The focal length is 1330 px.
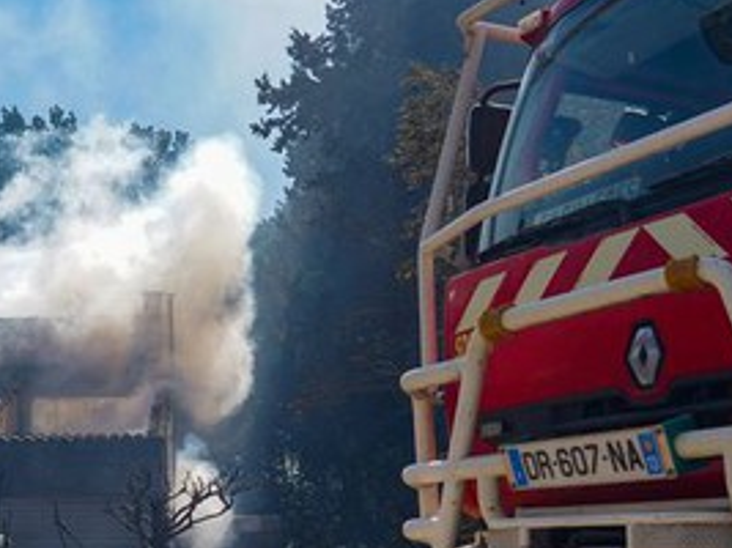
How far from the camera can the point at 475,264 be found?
461 centimetres

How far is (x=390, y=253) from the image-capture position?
1960cm

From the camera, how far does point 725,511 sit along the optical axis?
3177mm

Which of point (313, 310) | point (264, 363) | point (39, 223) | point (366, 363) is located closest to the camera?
point (366, 363)

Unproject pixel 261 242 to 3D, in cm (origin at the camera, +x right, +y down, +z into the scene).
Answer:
(-295, -89, 3755)

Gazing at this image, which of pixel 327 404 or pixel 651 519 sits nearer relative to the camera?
pixel 651 519

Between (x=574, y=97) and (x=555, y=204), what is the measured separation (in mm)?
548

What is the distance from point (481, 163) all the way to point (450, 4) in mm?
19702

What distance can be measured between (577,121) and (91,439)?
18233 millimetres

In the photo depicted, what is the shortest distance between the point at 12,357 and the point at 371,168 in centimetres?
1208

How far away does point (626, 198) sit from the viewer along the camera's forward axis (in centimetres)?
388

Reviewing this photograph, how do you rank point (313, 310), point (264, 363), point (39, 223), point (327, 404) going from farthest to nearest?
point (39, 223) → point (264, 363) → point (313, 310) → point (327, 404)

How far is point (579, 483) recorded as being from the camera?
3687mm

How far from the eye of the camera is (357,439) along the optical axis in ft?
67.7

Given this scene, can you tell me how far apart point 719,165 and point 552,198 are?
2.58ft

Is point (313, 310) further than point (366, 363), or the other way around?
point (313, 310)

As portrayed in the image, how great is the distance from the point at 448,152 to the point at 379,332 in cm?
1246

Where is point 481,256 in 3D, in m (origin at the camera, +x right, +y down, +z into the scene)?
(0.37, -0.06, 4.52)

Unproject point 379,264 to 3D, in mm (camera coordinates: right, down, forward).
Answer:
(176, -139, 20459)

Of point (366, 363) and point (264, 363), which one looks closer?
point (366, 363)

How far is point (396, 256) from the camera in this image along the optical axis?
1922cm

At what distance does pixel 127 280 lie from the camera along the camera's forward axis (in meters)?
33.6

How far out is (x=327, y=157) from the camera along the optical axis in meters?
24.5
